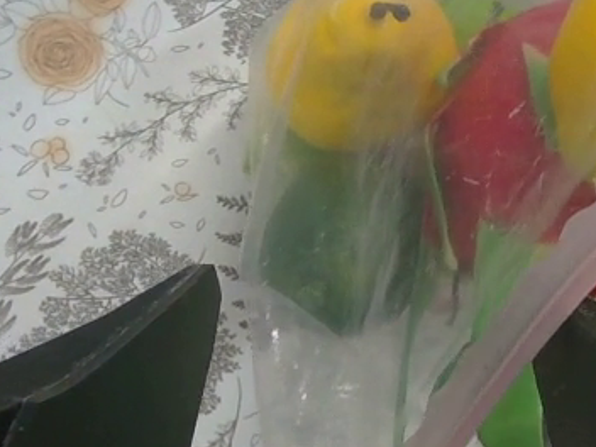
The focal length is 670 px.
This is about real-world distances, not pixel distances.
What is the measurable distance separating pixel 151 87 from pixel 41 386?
0.972ft

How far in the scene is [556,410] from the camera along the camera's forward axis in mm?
121

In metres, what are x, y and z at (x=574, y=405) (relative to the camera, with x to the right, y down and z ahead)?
(0.047, 0.031, 0.110)

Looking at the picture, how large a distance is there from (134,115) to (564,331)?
0.949 feet

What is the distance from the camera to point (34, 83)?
35.1 centimetres

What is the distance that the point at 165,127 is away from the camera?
0.364 meters

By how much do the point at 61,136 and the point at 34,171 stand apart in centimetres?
2.2

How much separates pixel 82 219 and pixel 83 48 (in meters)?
0.089

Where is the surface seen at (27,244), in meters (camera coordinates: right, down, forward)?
(-0.133, 0.010, 0.346)

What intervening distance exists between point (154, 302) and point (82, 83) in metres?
0.263

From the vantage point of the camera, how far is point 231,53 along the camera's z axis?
1.226 ft

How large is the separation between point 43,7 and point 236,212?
144mm

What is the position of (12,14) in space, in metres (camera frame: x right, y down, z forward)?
(-0.144, -0.106, 0.350)

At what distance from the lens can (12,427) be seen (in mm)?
72

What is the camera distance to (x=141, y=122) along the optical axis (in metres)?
0.361

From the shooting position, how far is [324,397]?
0.368 m

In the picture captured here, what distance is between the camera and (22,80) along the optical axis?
0.350 m

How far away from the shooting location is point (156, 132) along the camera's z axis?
36.3 centimetres
